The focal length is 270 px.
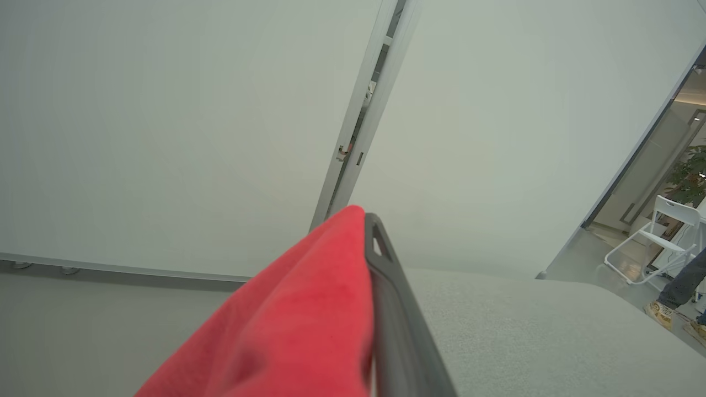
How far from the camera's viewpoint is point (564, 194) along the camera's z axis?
3.004 feet

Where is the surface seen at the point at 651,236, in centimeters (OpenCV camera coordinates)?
(244.2, 31.3, 210.1)

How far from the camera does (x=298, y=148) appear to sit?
62.6 centimetres

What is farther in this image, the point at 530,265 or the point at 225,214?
the point at 530,265

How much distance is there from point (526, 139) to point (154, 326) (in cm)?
107.3

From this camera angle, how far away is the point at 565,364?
0.409 meters

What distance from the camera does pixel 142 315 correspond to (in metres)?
0.612

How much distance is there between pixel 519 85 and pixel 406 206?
0.426m

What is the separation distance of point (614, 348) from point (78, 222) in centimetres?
113.7

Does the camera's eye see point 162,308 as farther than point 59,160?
Yes

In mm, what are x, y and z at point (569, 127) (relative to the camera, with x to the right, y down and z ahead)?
(645, -210, 788)

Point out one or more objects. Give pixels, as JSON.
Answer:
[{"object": "white chair", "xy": [662, 236]}, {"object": "garment", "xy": [309, 320]}]

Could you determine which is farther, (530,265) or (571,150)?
(530,265)

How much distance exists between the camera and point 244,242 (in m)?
0.697

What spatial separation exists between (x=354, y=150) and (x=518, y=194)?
0.568 m

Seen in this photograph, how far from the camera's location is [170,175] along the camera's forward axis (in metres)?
0.577

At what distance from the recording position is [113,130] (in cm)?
51.2

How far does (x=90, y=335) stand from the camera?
0.533m
